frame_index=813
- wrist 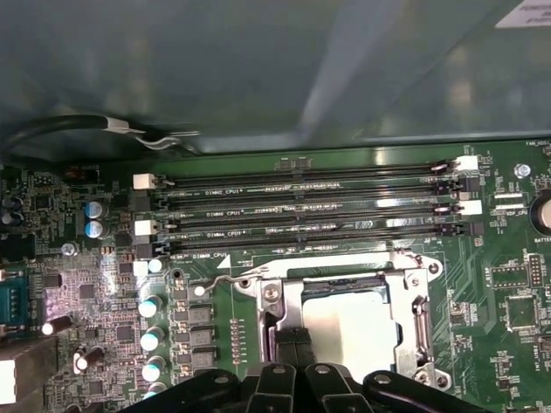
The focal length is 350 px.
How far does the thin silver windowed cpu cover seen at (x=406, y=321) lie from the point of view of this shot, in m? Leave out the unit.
0.164
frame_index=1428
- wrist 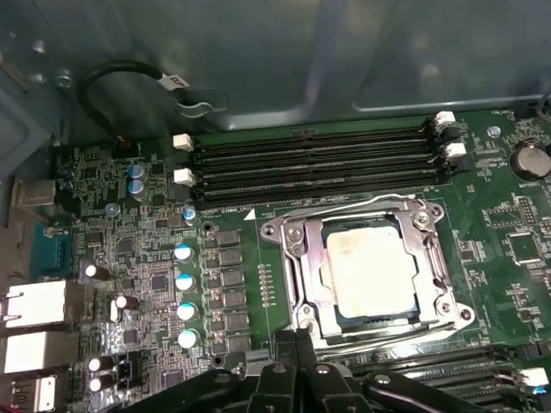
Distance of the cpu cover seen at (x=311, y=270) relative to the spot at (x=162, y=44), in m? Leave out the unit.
0.122
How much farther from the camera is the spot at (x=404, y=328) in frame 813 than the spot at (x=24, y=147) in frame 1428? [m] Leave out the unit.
0.028
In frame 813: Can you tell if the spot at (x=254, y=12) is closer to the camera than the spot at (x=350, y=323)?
Yes.
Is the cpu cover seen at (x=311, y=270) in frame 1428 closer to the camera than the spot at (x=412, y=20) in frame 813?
No.
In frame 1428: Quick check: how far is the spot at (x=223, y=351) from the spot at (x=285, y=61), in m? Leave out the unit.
0.140
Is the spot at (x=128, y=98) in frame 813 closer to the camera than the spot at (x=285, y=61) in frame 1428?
Yes.
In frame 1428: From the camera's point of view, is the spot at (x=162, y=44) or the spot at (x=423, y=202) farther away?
spot at (x=423, y=202)
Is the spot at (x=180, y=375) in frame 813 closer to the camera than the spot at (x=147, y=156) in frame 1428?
Yes.
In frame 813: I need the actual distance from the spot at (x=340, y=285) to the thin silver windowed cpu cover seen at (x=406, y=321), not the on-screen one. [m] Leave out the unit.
0.036
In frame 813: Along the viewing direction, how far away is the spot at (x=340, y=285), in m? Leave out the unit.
0.164
